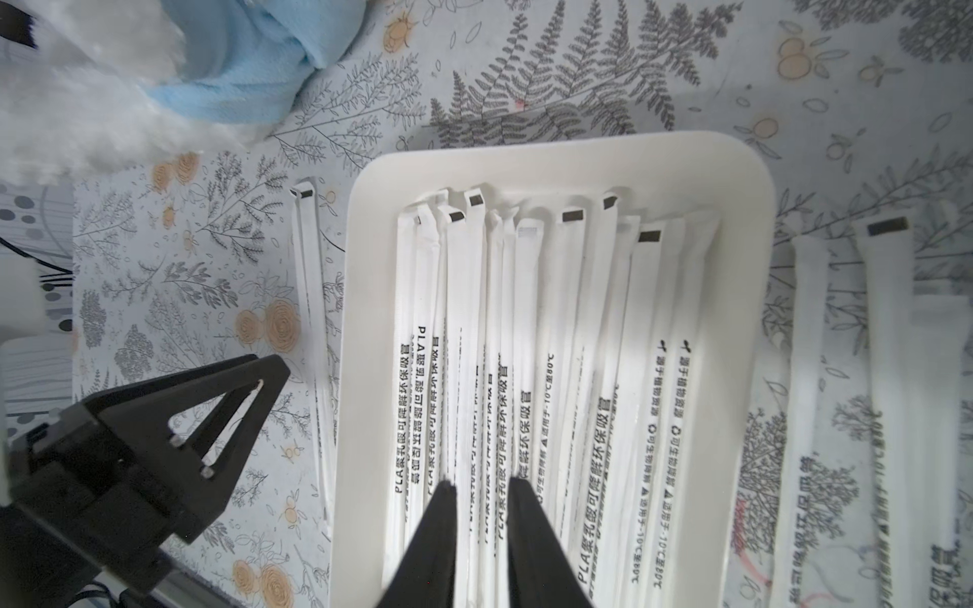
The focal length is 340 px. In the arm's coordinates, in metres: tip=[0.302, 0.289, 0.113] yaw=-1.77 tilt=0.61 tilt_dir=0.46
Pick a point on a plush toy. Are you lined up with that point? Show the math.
Plush toy: pixel (153, 79)
Where the gripper would land if lowered straight down: (551, 411)
Error right in the image ≈ -0.159 m
Error up in the image ≈ 0.143 m
Image right, in the arm's axes = (cos(yaw), sin(yaw)) = (cos(-1.77), sin(-1.77)) = (-0.198, -0.980)
Image up, in the arm's axes = (-sin(yaw), cos(yaw)) = (0.980, -0.198)
Move = error right × image right + error up × image up = -0.159 × (-0.198, -0.980) + 0.143 × (0.980, -0.198) = (0.172, 0.128) m
Target = tip + move = (0.302, 0.289) + (0.172, 0.128) = (0.474, 0.417) m
Distance to move = √(0.172² + 0.128²) = 0.214 m
Lined up (within 0.02 m)? 0.214 ≥ 0.02, so no
